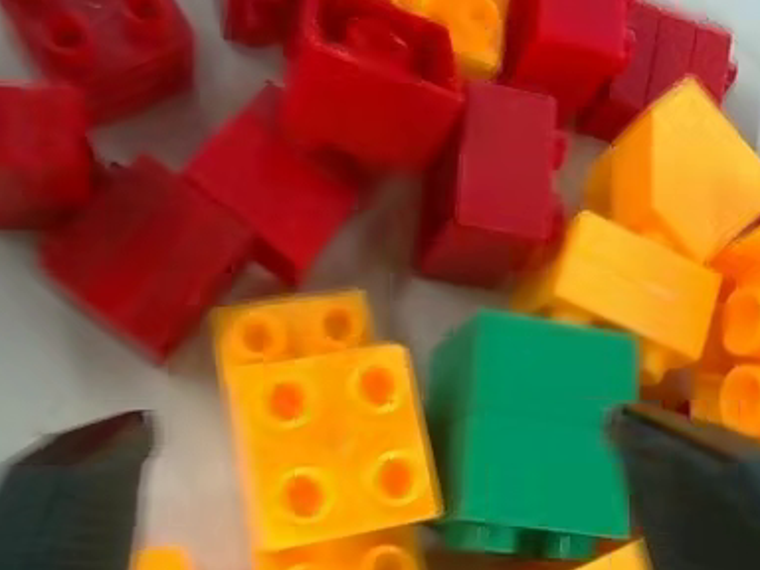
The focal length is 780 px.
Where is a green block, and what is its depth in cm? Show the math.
Pixel: (513, 367)
Edge pixels: (430, 363), (637, 373)
Apparent size = √((637 - 430)² + (373 - 363)²) = 207 px
True size ≈ 3.9 cm
Distance = focal length × true size / apparent size = 780 × 3.9 / 207 = 14.7 cm
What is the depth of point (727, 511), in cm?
7.3
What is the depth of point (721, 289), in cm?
15.8
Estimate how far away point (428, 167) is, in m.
0.164
